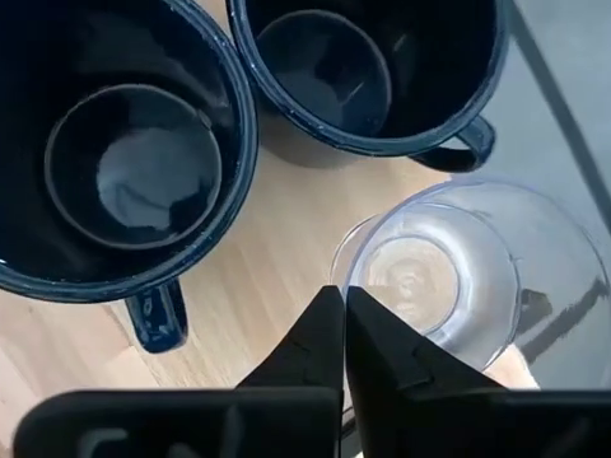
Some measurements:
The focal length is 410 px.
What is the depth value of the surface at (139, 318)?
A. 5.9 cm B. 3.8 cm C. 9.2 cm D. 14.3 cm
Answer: D
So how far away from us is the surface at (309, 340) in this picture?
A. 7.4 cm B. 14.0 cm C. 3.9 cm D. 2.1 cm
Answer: A
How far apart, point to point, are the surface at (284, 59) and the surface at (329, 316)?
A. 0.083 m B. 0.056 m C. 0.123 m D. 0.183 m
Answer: D
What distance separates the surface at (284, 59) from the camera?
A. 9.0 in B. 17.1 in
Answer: A
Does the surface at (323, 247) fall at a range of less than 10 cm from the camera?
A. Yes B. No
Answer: B
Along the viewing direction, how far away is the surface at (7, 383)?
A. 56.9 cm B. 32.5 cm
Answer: B
